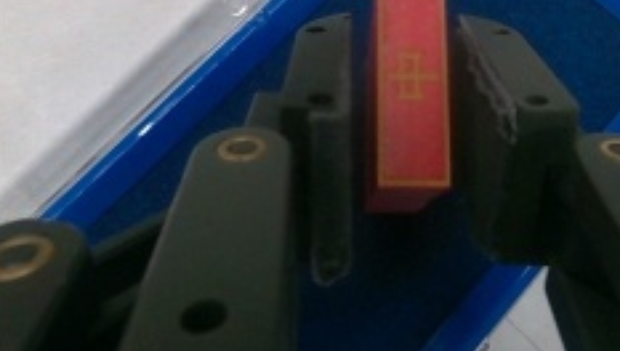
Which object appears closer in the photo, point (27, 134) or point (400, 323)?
point (400, 323)

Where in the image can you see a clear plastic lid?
(67, 1)

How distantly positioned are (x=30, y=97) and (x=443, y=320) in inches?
4.29

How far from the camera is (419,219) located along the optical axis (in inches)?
4.75

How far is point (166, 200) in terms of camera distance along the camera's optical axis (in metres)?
0.126

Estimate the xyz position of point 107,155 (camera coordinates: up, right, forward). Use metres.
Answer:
(0.004, -0.041, 0.124)

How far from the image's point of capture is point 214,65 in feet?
0.412

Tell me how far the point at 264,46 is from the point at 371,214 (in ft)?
0.143

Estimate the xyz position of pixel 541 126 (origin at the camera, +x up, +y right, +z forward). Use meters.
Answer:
(0.006, 0.030, 0.072)

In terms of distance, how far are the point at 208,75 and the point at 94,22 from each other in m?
0.042

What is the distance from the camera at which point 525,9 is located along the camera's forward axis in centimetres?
12.7

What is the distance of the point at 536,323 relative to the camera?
0.130 metres

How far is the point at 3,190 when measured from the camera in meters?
0.141

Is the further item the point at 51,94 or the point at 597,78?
the point at 51,94

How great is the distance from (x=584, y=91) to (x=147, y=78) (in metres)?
0.103

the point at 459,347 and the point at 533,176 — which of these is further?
the point at 459,347

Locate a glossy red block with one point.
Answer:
[411, 97]

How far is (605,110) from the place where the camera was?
0.122 metres

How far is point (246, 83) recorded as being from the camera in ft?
0.420
